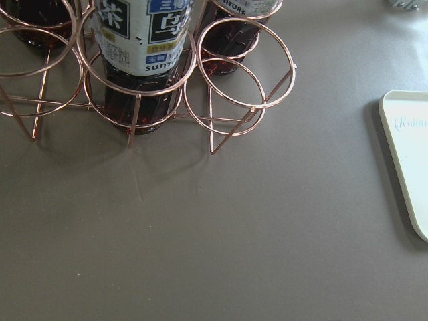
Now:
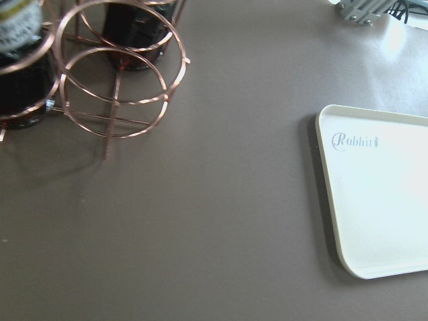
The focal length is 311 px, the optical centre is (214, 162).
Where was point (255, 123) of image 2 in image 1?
[327, 112]
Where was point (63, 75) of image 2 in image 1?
[187, 86]
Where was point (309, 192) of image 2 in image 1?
[381, 171]
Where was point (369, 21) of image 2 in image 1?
[416, 6]
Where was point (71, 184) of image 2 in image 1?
[189, 177]
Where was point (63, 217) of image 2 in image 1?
[187, 204]
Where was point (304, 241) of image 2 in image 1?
[381, 214]
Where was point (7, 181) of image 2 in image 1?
[140, 178]
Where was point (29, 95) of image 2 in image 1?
[165, 106]
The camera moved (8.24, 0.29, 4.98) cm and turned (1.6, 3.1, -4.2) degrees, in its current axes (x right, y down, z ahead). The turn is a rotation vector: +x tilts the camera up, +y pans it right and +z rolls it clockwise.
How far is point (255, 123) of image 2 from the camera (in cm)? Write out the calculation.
Same point in image 1: (327, 112)
Lens distortion: small
Without the rotation = (327, 112) rotated by (-1.6, -3.1, 4.2) degrees = (311, 129)
Parallax in x = 311 - 255 = 56 px
Pixels from centre = 311 - 214 = 97 px
Depth = (focal length * move right - pixels from centre * move ahead) / parallax = (311 * 8.24 - 97 * 4.98) / 56 = (2562.64 - 483.06) / 56 = 2079.58 / 56 = 37.1 cm
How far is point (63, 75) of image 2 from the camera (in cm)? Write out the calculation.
Same point in image 1: (187, 86)
Lens distortion: small
Without the rotation = (187, 86) rotated by (-1.6, -3.1, 4.2) degrees = (176, 92)
Parallax in x = 176 - 63 = 113 px
Pixels from centre = 176 - 214 = -38 px
Depth = (focal length * move right - pixels from centre * move ahead) / parallax = (311 * 8.24 - (-38) * 4.98) / 113 = (2562.64 - (-189.24)) / 113 = 2751.88 / 113 = 24.4 cm
